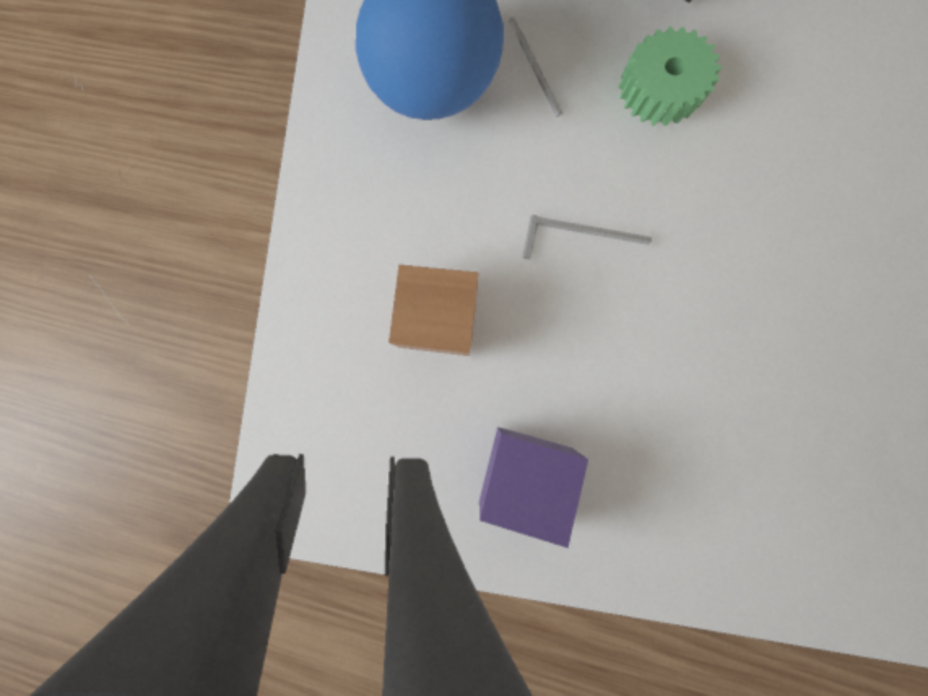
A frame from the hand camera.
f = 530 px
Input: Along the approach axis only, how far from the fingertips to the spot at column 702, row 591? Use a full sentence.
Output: Along the tool axis, the spot at column 702, row 591 sits beyond the tool tip by 6.1 centimetres.
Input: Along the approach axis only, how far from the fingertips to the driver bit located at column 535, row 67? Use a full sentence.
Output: Along the tool axis, the driver bit located at column 535, row 67 sits beyond the tool tip by 17.1 centimetres.
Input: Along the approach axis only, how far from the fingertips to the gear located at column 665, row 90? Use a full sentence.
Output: Along the tool axis, the gear located at column 665, row 90 sits beyond the tool tip by 14.5 centimetres.
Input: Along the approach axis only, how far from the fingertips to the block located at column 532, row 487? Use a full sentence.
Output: Along the tool axis, the block located at column 532, row 487 sits beyond the tool tip by 6.3 centimetres.
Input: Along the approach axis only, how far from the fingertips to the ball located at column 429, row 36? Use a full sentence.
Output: Along the tool axis, the ball located at column 429, row 36 sits beyond the tool tip by 12.4 centimetres.
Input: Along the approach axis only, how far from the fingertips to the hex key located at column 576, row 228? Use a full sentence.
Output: Along the tool axis, the hex key located at column 576, row 228 sits beyond the tool tip by 13.3 centimetres.
